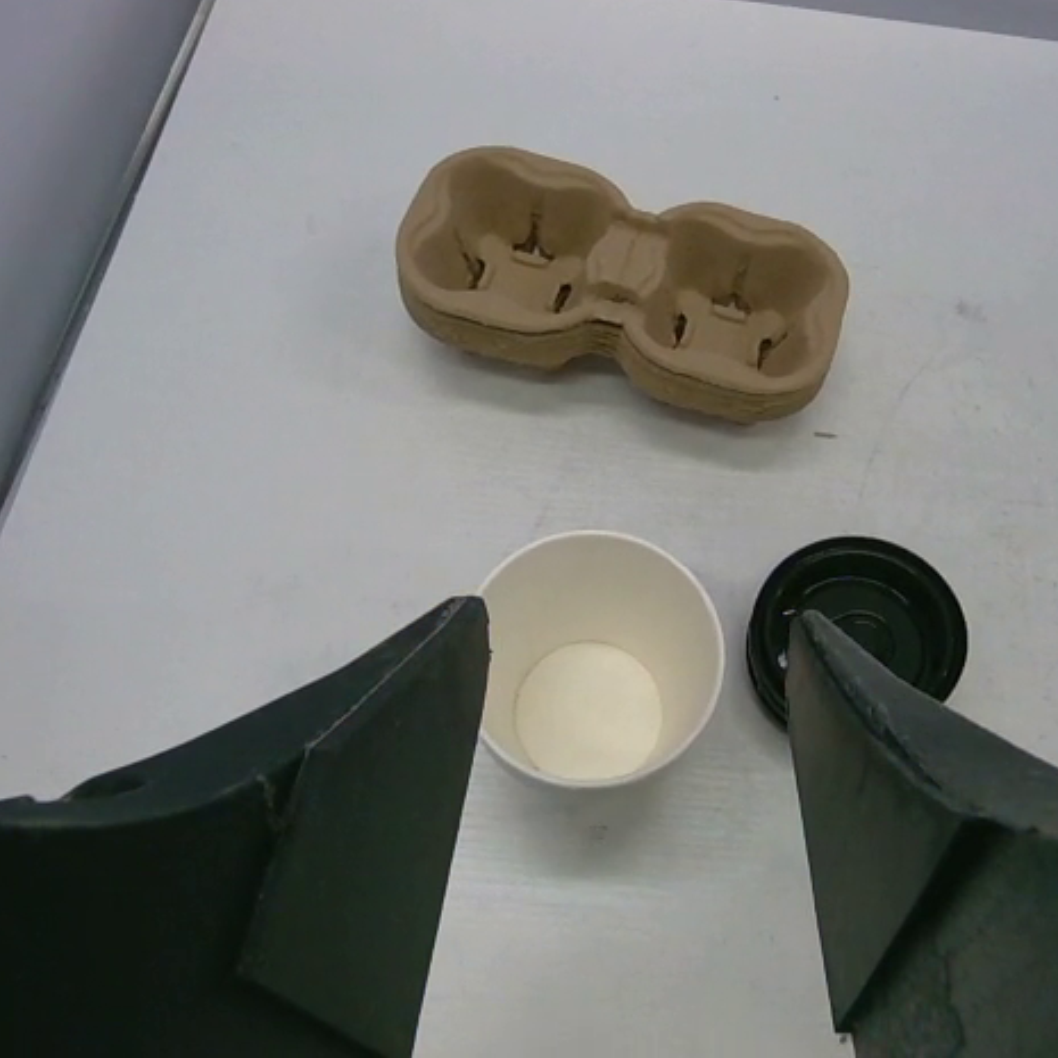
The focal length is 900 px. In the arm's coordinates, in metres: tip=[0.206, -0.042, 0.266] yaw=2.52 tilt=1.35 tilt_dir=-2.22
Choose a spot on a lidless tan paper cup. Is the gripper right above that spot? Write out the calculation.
Lidless tan paper cup: pixel (606, 676)
Where the gripper would land: (595, 834)
Gap right in the picture ≈ 0.001 m
Gap up in the picture ≈ 0.059 m
Picture right, in the arm's axes = (cos(yaw), sin(yaw)) = (cos(2.52), sin(2.52)) = (-0.813, 0.582)
Picture up, in the arm's axes = (-sin(yaw), cos(yaw)) = (-0.582, -0.813)
Move = gap right × picture right + gap up × picture up = 0.001 × (-0.813, 0.582) + 0.059 × (-0.582, -0.813) = (-0.035, -0.047) m
New position = tip + move = (0.206, -0.042) + (-0.035, -0.047) = (0.171, -0.089) m
Distance to move = √((-0.035)² + (-0.047)²) = 0.059 m
Lined up (within 0.02 m)? 0.059 ≥ 0.02, so no
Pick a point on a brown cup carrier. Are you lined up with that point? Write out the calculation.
Brown cup carrier: pixel (529, 262)
Where the gripper would land: (595, 834)
Gap right in the picture ≈ -0.049 m
Gap up in the picture ≈ 0.279 m
Picture right, in the arm's axes = (cos(yaw), sin(yaw)) = (cos(2.52), sin(2.52)) = (-0.813, 0.582)
Picture up, in the arm's axes = (-sin(yaw), cos(yaw)) = (-0.582, -0.813)
Move = gap right × picture right + gap up × picture up = -0.049 × (-0.813, 0.582) + 0.279 × (-0.582, -0.813) = (-0.123, -0.255) m
New position = tip + move = (0.206, -0.042) + (-0.123, -0.255) = (0.083, -0.297) m
Distance to move = √((-0.123)² + (-0.255)²) = 0.283 m
Lined up (within 0.02 m)? 0.283 ≥ 0.02, so no
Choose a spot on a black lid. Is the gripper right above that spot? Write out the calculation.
Black lid: pixel (868, 585)
Where the gripper would land: (595, 834)
Gap right in the picture ≈ 0.114 m
Gap up in the picture ≈ 0.102 m
Picture right, in the arm's axes = (cos(yaw), sin(yaw)) = (cos(2.52), sin(2.52)) = (-0.813, 0.582)
Picture up, in the arm's axes = (-sin(yaw), cos(yaw)) = (-0.582, -0.813)
Move = gap right × picture right + gap up × picture up = 0.114 × (-0.813, 0.582) + 0.102 × (-0.582, -0.813) = (-0.152, -0.017) m
New position = tip + move = (0.206, -0.042) + (-0.152, -0.017) = (0.054, -0.059) m
Distance to move = √((-0.152)² + (-0.017)²) = 0.153 m
Lined up (within 0.02 m)? 0.153 ≥ 0.02, so no
